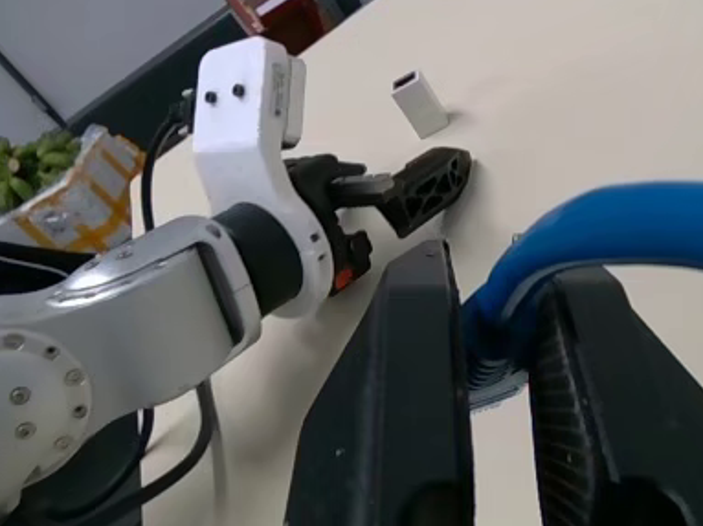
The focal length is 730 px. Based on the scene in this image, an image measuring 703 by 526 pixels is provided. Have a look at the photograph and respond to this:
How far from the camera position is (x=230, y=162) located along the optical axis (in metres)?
0.294

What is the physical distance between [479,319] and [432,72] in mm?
411

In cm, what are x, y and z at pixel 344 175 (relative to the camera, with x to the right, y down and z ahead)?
(-0.3, -4.1, 33.7)

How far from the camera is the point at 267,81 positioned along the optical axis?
28.6 cm

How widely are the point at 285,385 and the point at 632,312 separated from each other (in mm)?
270

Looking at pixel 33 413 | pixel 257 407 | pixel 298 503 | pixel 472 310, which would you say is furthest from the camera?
pixel 257 407

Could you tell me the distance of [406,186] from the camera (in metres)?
0.331

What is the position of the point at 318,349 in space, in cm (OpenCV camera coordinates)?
(-1.4, 3.9, 33.8)

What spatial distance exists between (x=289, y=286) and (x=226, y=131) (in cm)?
6.8

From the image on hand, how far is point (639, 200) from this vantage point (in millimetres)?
57

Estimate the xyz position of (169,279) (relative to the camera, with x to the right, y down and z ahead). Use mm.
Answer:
(-63, 5, 260)

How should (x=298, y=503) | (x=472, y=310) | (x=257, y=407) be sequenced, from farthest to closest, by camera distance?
(x=257, y=407)
(x=472, y=310)
(x=298, y=503)

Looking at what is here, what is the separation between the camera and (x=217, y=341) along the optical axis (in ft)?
0.906

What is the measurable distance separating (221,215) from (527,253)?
241 millimetres

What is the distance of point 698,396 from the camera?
6.6cm

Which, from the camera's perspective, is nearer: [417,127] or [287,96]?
[287,96]

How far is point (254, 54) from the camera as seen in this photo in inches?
11.37

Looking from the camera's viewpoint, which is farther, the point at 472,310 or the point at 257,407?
the point at 257,407

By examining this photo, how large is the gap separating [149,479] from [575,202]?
31.4 cm

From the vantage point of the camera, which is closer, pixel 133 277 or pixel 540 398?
pixel 540 398

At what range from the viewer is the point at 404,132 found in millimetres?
431

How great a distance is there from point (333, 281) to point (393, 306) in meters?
0.256

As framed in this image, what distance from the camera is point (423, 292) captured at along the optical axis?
0.079 m
